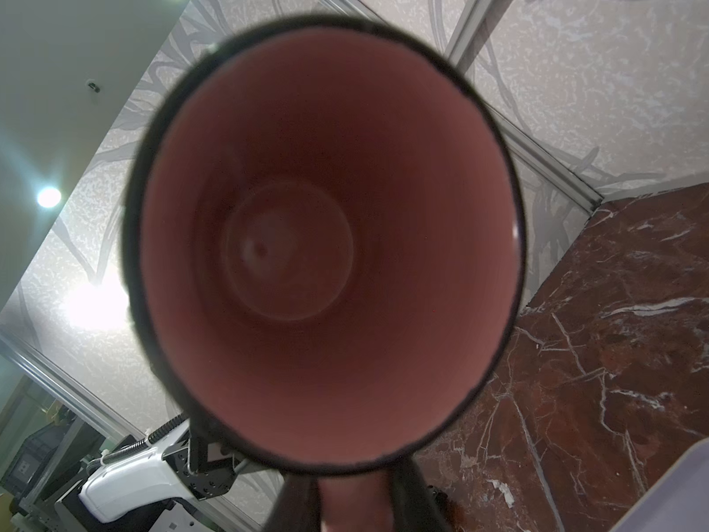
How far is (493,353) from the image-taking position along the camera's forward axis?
0.213ft

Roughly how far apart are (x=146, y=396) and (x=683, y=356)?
0.943m

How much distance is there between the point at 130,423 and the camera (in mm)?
704

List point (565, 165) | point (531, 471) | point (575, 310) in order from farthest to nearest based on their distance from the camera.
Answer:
1. point (565, 165)
2. point (575, 310)
3. point (531, 471)

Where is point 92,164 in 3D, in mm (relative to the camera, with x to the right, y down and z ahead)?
(-595, -217, 669)

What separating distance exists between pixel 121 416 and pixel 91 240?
39.7 centimetres

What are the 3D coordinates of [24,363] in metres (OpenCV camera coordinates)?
(-0.764, 0.211, 0.673)

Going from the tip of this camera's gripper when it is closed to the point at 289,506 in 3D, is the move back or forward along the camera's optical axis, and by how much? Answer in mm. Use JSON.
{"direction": "back", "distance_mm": 32}

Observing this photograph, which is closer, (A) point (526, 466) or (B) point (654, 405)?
(B) point (654, 405)

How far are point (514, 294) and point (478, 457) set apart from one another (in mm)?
507

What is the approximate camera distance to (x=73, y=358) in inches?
27.44

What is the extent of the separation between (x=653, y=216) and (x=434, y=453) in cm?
51.0

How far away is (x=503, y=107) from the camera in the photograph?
60.3 cm

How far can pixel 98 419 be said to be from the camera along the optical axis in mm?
675

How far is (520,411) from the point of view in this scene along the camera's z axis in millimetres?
448

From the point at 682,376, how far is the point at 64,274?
3.534 feet

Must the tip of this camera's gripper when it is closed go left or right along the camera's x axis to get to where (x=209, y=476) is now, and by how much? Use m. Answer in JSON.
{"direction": "left", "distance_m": 0.127}

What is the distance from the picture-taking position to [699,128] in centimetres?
40.5

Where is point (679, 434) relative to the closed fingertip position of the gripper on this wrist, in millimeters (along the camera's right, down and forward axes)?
(298, 91, 182)

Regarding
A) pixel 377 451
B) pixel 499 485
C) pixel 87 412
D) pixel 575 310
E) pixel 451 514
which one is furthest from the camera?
pixel 87 412

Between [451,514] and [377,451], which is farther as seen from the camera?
[451,514]

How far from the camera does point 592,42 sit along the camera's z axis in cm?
40.4

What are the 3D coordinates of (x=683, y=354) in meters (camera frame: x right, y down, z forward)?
(0.337, 0.084, 0.313)

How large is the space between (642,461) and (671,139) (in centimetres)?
41.9

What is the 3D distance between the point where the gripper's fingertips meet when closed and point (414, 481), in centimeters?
3.0

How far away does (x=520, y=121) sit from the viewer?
0.604 metres

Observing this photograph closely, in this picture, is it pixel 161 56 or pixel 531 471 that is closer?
pixel 531 471
